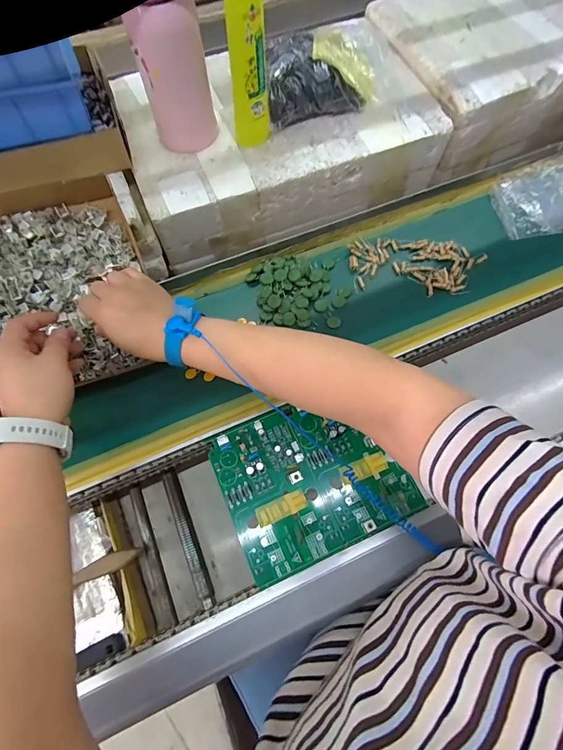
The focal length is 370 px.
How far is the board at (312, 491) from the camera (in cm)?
40.2
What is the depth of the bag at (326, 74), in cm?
51.7
